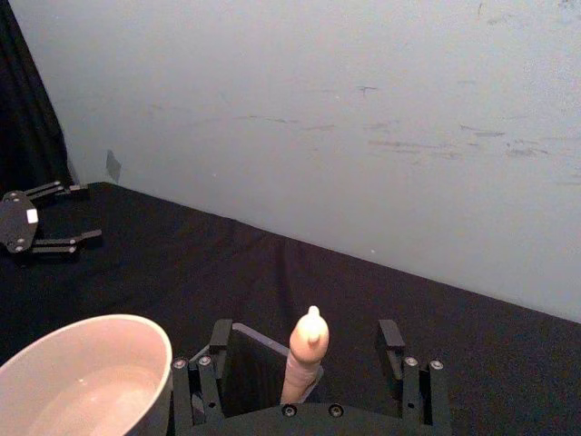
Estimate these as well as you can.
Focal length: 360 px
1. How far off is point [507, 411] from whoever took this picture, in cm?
Roughly 28.2 centimeters
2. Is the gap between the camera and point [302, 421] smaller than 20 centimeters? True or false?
True
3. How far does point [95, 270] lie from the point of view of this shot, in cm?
Roughly 50.5 centimeters
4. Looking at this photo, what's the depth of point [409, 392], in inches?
Roughly 4.8 inches
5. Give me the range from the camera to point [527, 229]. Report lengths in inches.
Roughly 13.9 inches
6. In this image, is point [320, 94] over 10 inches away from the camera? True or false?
True
